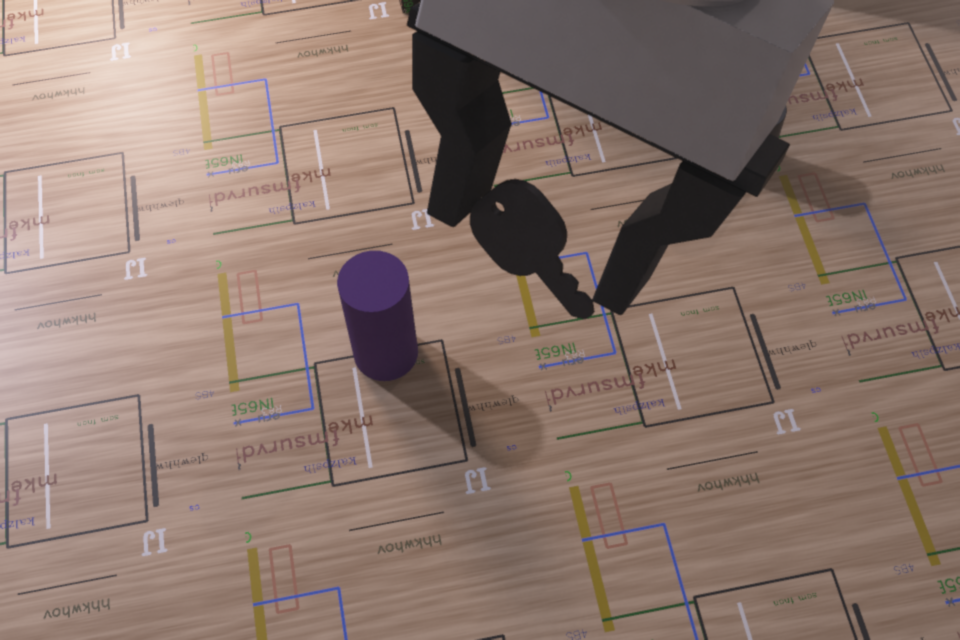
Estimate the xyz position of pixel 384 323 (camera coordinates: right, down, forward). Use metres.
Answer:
(-0.049, 0.002, 0.635)

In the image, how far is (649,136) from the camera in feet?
0.951

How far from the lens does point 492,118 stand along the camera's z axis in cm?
33.4

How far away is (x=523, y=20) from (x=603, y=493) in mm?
405

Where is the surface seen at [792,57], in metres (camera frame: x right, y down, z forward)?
(0.068, -0.057, 0.268)

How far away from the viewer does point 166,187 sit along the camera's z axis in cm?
76.0

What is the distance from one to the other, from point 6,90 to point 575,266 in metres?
0.390

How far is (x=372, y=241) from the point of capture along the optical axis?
0.738 meters

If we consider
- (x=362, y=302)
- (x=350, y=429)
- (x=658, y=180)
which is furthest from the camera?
(x=658, y=180)

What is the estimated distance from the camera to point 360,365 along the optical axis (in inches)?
27.01

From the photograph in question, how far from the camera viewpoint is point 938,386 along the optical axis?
68.4 cm

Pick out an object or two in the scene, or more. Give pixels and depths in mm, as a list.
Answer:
- key (528,240): 343 mm

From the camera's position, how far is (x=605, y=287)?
32.7 centimetres

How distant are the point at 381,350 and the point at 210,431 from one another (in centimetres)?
10.8

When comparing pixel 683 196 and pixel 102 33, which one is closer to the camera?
pixel 683 196

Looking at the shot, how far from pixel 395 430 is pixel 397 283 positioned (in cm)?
9.2

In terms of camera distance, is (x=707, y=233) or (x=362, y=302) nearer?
(x=707, y=233)

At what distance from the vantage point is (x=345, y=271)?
635 millimetres
